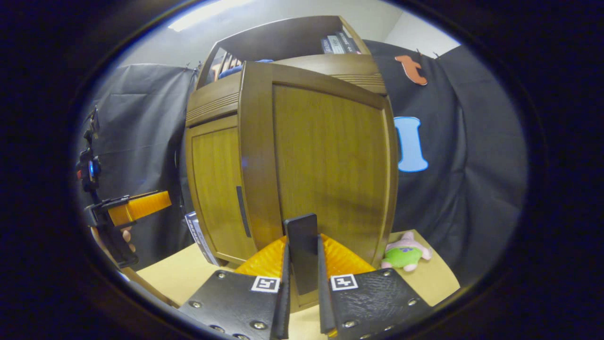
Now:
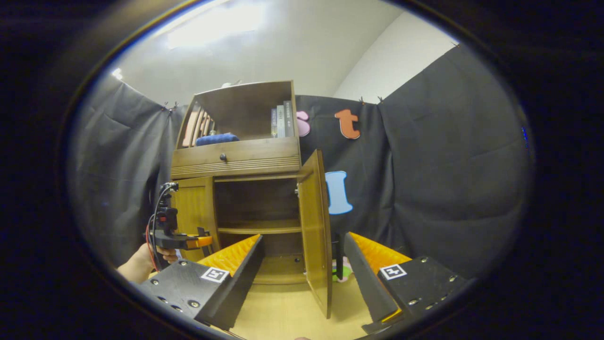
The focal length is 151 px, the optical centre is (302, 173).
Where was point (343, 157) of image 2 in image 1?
[413, 103]
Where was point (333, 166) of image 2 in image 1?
[403, 110]
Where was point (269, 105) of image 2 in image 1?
[316, 38]
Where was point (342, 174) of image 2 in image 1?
[415, 120]
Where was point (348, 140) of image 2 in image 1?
[416, 85]
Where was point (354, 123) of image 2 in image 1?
[418, 69]
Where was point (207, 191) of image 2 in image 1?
[233, 133]
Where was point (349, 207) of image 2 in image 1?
[424, 163]
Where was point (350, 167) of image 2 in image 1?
[423, 116]
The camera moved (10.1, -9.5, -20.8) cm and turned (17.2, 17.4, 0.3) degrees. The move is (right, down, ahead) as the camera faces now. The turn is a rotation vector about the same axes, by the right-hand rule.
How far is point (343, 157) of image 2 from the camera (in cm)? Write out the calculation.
Same point in image 1: (413, 103)
Lens distortion: too large to triangulate
Depth ≈ 103.7 cm
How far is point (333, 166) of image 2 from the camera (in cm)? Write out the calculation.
Same point in image 1: (403, 110)
Lens distortion: too large to triangulate
Depth ≈ 101.7 cm
